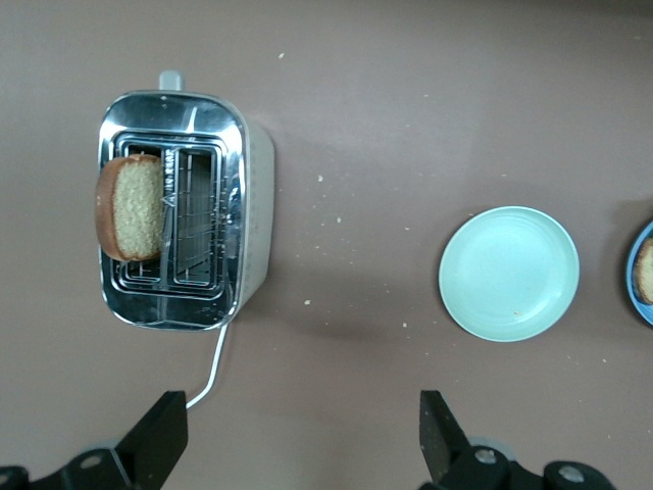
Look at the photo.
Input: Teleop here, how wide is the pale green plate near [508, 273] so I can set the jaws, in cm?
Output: 19.9 cm, roughly.
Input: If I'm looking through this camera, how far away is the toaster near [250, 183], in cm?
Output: Looks like 40.9 cm.
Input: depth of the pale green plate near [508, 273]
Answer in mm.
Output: Looks like 573 mm.
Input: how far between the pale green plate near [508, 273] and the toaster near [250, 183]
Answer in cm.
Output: 39.3 cm
